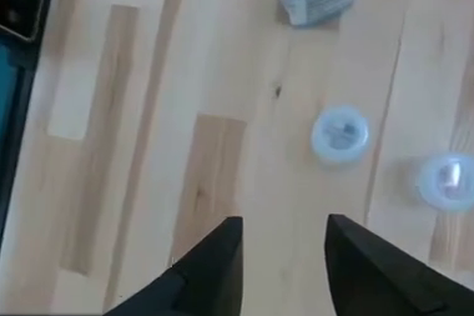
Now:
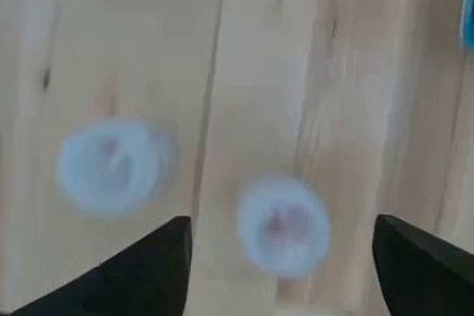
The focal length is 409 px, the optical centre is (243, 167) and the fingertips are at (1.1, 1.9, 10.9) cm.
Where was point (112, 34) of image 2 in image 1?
[324, 64]
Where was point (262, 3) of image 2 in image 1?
[429, 45]
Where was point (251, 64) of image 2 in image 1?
[418, 86]
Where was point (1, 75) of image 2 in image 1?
[250, 88]
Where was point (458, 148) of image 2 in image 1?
out of view
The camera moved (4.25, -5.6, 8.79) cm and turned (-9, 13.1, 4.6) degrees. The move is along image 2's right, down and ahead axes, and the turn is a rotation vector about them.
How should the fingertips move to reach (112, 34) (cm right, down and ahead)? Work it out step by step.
Match in image 1: (324, 64)
Lens distortion: small
Corrected for the turn = (324, 64) rotated by (9, -13.1, -4.6) degrees = (220, -8)
Shift in x = 220 - 112 = 108 px
Pixels from centre = 220 - 243 = -23 px
Depth = (focal length × move right - pixels from centre × move ahead) / shift = (409 × 4.25 - (-23) × 8.79) / 108 = (1738.25 - (-202.17)) / 108 = 1940.42 / 108 = 18.0 cm
Right of the camera = (x - centre x) × depth / focal length = (112 - 243) × 18.0 / 409 = -5.8 cm
Down from the camera = (y - centre y) × depth / focal length = (34 - 167) × 18.0 / 409 = -5.9 cm
Offset = (right, down, depth) - fingertips = (-5.8, -5.9, 18.0) - (1.1, 1.9, 10.9) = (-6.9, -7.8, 7.1) cm
Between the fingers? no
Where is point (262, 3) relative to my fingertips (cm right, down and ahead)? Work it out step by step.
Match in image 1: (429, 45)
Lens distortion: small
Corrected for the turn = (429, 45) rotated by (9, -13.1, -4.6) degrees = (320, -28)
Shift in x = 320 - 262 = 58 px
Pixels from centre = 320 - 243 = 77 px
Depth = (focal length × move right - pixels from centre × move ahead) / shift = (409 × 4.25 - 77 × 8.79) / 58 = (1738.25 - 676.83) / 58 = 1061.42 / 58 = 18.3 cm
Right of the camera = (x - centre x) × depth / focal length = (262 - 243) × 18.3 / 409 = 0.9 cm
Down from the camera = (y - centre y) × depth / focal length = (3 - 167) × 18.3 / 409 = -7.3 cm
Offset = (right, down, depth) - fingertips = (0.9, -7.3, 18.3) - (1.1, 1.9, 10.9) = (-0.2, -9.2, 7.4) cm
Between the fingers? no
